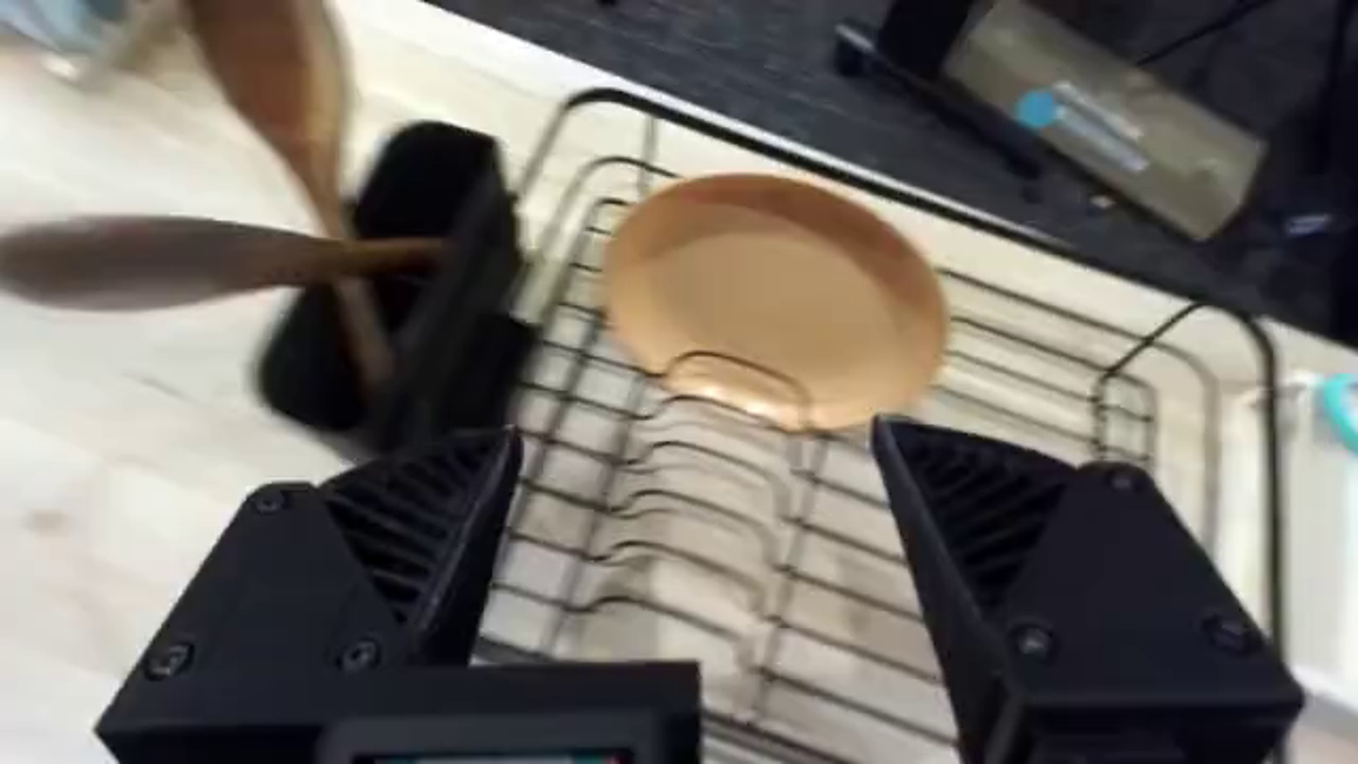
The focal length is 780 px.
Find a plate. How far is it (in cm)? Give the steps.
Position in the image: (775, 298)
Opposite edges: (607, 242), (943, 354)
Size in the image = √((943 − 607)² + (354 − 242)²) = 354 px
Actual size ≈ 17.4 cm
Depth = focal length × actual size ÷ size in the image = 780 × 17.4 ÷ 354 = 38.3 cm
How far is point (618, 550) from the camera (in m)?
0.422
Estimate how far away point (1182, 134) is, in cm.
162.2
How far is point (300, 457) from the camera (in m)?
0.423
